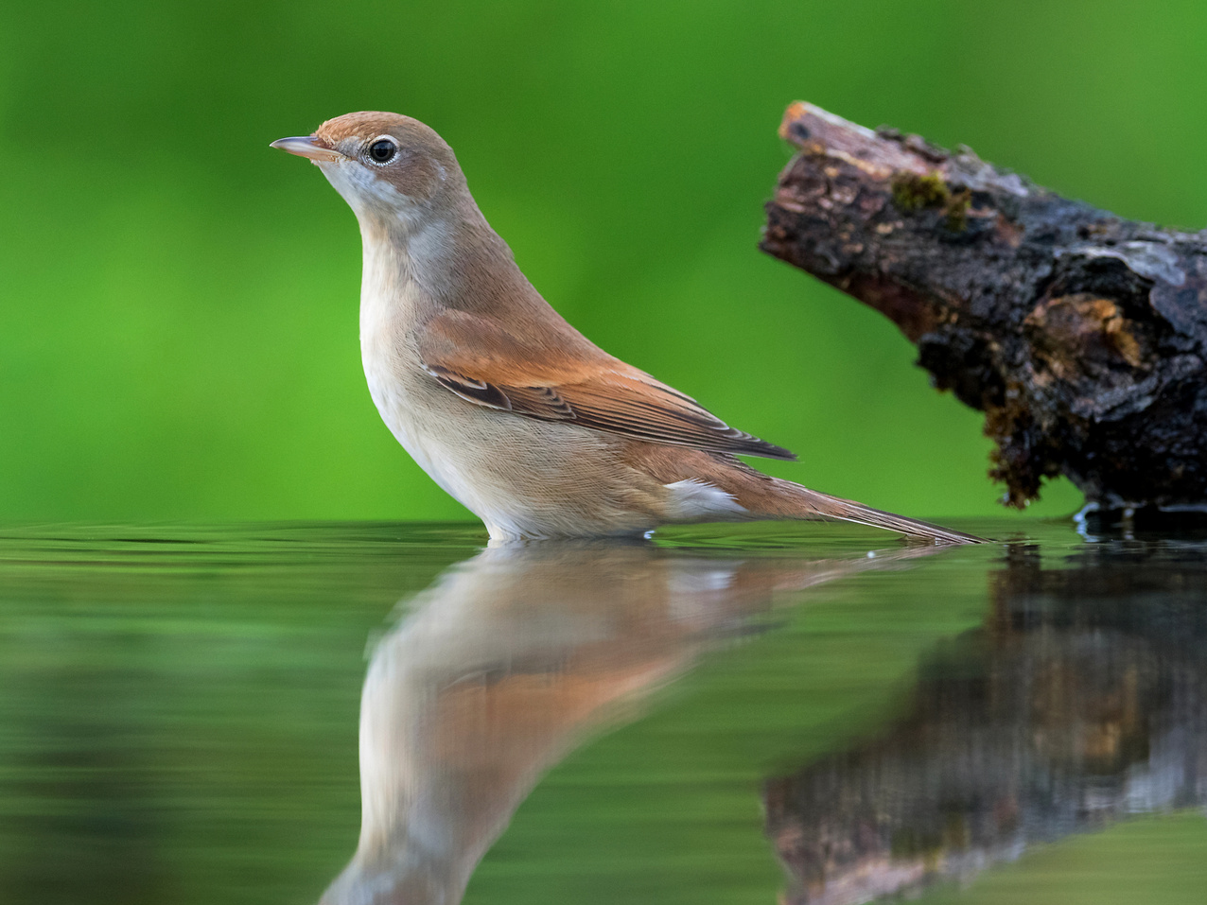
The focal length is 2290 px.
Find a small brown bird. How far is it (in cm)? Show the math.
Position in the image: (528, 369)
Edge pixels: (277, 146), (974, 538)
Span in the image = √((974 - 277)² + (538 - 146)²) = 800 px
True span ≈ 13.8 cm
Depth = focal length × true span / span in the image = 2290 × 13.8 / 800 = 39.5 cm
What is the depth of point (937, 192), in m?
0.42
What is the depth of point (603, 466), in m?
0.39
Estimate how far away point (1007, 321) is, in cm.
41.7
